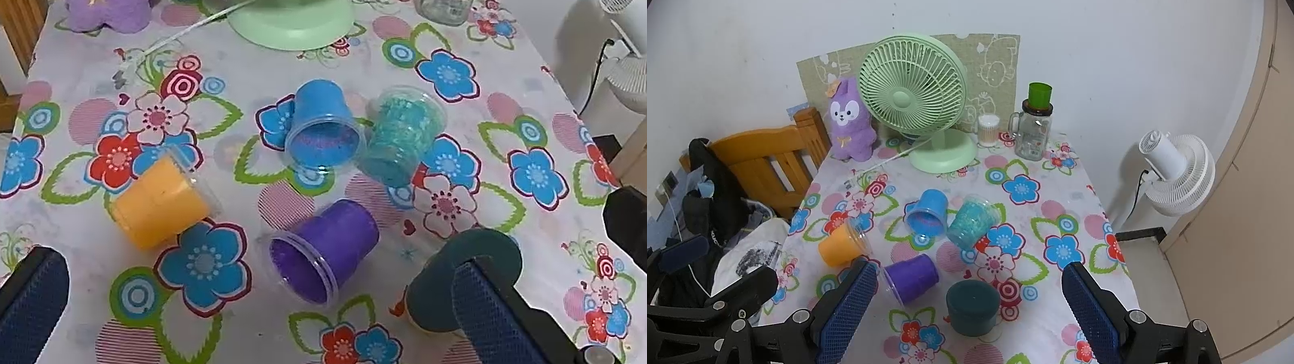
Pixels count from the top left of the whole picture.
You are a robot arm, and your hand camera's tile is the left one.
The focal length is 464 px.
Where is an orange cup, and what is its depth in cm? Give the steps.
Position in the image: (162, 201)
Edges: (136, 180), (179, 233)
Apparent size = √((179 - 136)² + (233 - 180)²) = 68 px
True size ≈ 5.9 cm
Distance from the camera = focal length × true size / apparent size = 464 × 5.9 / 68 = 40.3 cm
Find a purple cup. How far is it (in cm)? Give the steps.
Position in the image: (326, 248)
Edges: (311, 217), (345, 282)
Apparent size = √((345 - 311)² + (282 - 217)²) = 73 px
True size ≈ 5.8 cm
Distance from the camera = focal length × true size / apparent size = 464 × 5.8 / 73 = 36.9 cm
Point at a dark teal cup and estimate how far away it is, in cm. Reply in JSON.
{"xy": [438, 287], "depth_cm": 31.2}
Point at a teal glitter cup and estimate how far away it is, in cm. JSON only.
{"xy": [402, 134], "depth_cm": 42.2}
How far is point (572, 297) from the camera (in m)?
0.360
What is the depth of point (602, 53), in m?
0.707
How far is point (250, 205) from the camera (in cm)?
43.9
